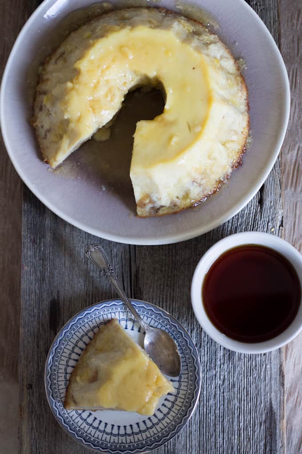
What would you say the width of the cake slice on plate is in cm?
8.6 centimetres.
how big is the ornate spoon handle lengthwise
Report lengths in cm.
9.1 centimetres.
Okay, and how long is the silver spoon in cm?
14.1 centimetres.
How far is the ornate spoon handle from where the picture was taken in cm?
61.0 centimetres.
Estimate the real-world distance between the cake slice on plate seen at (116, 375) and the ornate spoon handle seen at (111, 277). Report lengths in cm.
8.7 centimetres.
